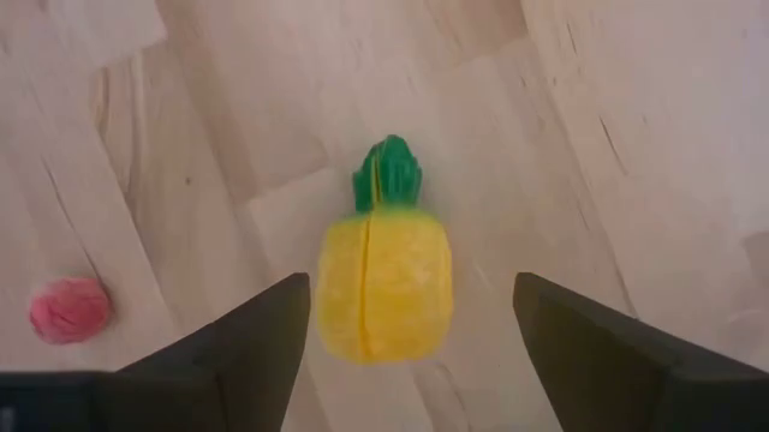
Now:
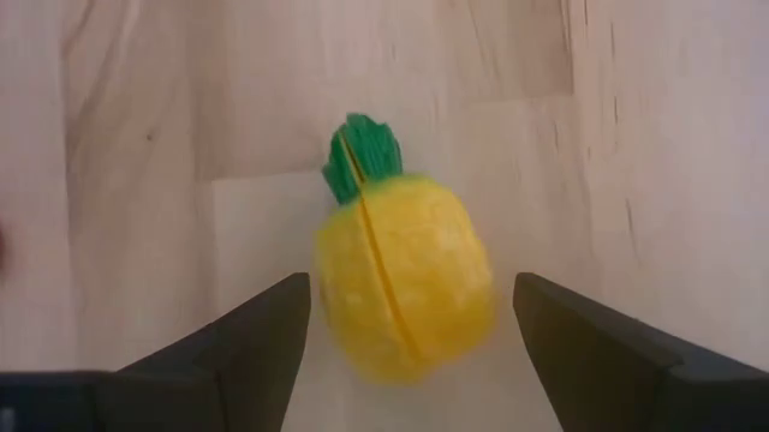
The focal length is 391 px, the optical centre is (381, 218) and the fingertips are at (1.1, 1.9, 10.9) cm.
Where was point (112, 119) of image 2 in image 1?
[154, 175]
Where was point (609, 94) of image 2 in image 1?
[561, 23]
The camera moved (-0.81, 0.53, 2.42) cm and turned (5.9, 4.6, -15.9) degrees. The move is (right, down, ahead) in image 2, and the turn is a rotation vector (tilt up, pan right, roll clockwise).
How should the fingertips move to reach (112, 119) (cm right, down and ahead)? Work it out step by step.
Same point in image 1: (154, 175)
Lens distortion: small
Corrected for the turn = (154, 175) rotated by (-5.9, -4.6, 15.9) degrees = (130, 147)
Shift in y = 147 - 119 = 28 px
Pixels from centre = 147 - 218 = -71 px
Depth = (focal length * move down - pixels from centre * move ahead) / shift = (391 * 0.53 - (-71) * 2.42) / 28 = (207.23 - (-171.82)) / 28 = 379.05 / 28 = 13.5 cm
Right of the camera = (x - centre x) * depth / focal length = (112 - 381) * 13.5 / 391 = -9.3 cm
Down from the camera = (y - centre y) * depth / focal length = (119 - 218) * 13.5 / 391 = -3.4 cm
Offset = (right, down, depth) - fingertips = (-9.3, -3.4, 13.5) - (1.1, 1.9, 10.9) = (-10.4, -5.3, 2.6) cm
Would closing now pinch that exact spot? no
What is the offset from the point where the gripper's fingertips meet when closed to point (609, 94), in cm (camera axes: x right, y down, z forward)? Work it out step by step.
Same point in image 1: (561, 23)
Lens distortion: small
Corrected for the turn = (561, 23) rotated by (-5.9, -4.6, 15.9) degrees = (556, 124)
Shift in x = 556 - 609 = -53 px
Pixels from centre = 556 - 381 = 175 px
Depth = (focal length * move right - pixels from centre * move ahead) / shift = (391 * (-0.81) - 175 * 2.42) / (-53) = (-316.71 - 423.5) / (-53) = -740.21 / (-53) = 14.0 cm
Right of the camera = (x - centre x) * depth / focal length = (609 - 381) * 14.0 / 391 = 8.2 cm
Down from the camera = (y - centre y) * depth / focal length = (94 - 218) * 14.0 / 391 = -4.4 cm
Offset = (right, down, depth) - fingertips = (8.2, -4.4, 14.0) - (1.1, 1.9, 10.9) = (7.1, -6.3, 3.1) cm
Would closing now pinch that exact spot? no
